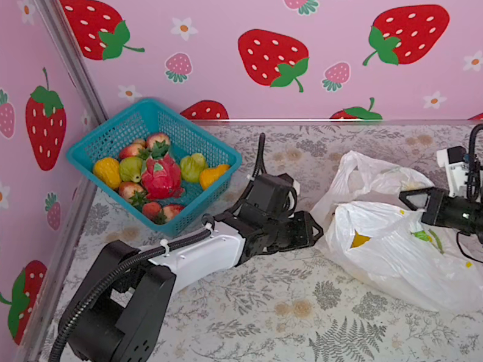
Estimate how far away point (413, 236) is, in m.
0.800
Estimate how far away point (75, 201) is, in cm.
113.0
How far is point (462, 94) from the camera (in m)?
1.208
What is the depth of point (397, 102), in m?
1.235
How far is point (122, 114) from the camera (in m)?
1.134
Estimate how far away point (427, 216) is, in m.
0.774
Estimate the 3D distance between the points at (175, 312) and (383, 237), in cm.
45.1
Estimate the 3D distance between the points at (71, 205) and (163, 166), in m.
0.290
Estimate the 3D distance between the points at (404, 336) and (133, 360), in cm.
56.5
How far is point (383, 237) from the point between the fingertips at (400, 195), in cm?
12.4
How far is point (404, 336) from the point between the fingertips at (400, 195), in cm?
27.9
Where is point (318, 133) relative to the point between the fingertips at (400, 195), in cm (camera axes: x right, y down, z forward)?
-14.1, -14.7, 35.6
